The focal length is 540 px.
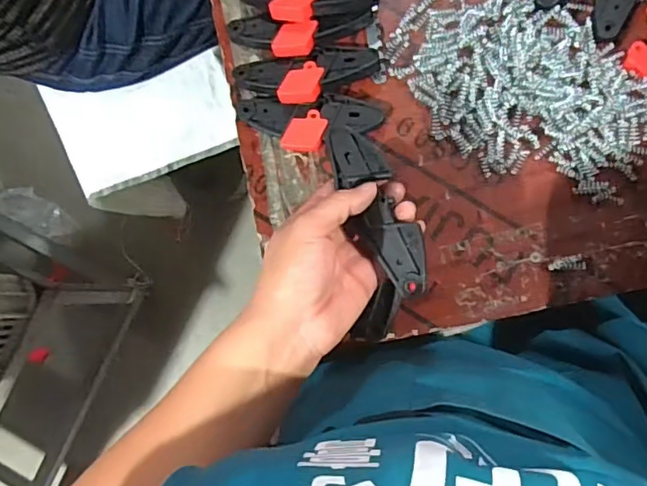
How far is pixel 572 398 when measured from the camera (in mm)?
366

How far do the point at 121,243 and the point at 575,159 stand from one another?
108.3cm

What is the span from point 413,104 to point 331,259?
210 millimetres

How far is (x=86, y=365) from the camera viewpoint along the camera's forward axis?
44.79 inches

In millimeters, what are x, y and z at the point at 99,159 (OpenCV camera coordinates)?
(-330, -123, 838)

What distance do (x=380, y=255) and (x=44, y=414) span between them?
50.95 inches

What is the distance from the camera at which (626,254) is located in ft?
1.373

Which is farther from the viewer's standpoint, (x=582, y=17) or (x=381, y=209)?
(x=582, y=17)

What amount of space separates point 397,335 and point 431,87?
214mm

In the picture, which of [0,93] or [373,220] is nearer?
[373,220]

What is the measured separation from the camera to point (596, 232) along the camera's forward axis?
1.395ft

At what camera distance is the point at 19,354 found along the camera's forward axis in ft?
2.975

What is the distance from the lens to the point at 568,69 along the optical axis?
0.435 metres

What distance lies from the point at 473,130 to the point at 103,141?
1.969 ft

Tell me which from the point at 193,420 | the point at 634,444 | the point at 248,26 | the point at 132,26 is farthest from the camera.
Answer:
the point at 132,26

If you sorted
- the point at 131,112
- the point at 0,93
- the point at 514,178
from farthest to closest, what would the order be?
the point at 0,93 → the point at 131,112 → the point at 514,178

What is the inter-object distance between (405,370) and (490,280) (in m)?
0.121

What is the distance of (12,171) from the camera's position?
138.9cm

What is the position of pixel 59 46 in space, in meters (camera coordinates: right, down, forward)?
(-0.306, -0.228, 0.670)

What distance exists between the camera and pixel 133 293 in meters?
1.168

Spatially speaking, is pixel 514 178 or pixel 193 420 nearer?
pixel 193 420

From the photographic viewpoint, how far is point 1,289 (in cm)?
85.3

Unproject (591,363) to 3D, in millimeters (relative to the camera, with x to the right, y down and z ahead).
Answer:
(222, 99, 420)
